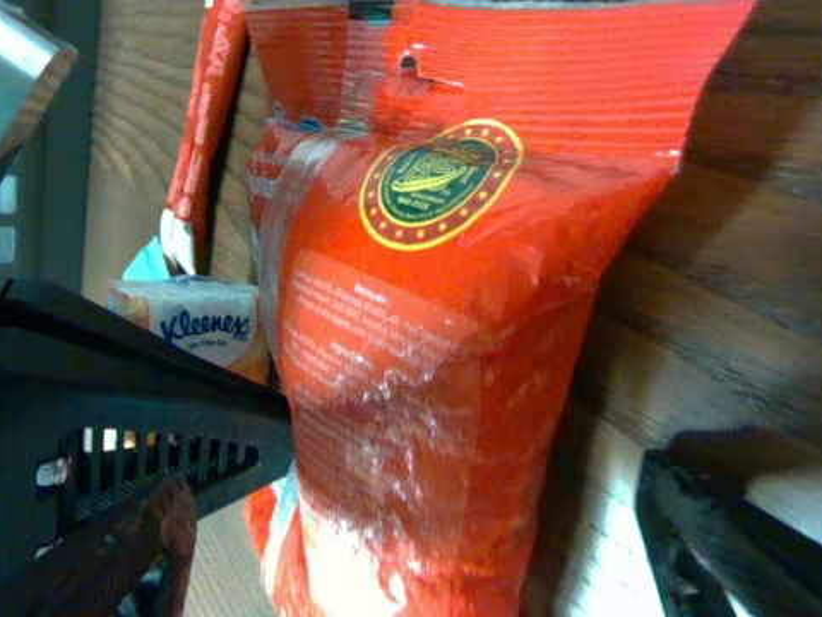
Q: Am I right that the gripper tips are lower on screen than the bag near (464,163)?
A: yes
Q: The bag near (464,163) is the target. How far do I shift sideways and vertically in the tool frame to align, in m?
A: 0.010 meters to the right, then 0.055 meters up
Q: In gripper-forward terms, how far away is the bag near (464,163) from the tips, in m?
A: 0.020 meters
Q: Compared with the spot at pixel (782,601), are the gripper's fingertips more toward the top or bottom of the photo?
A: top
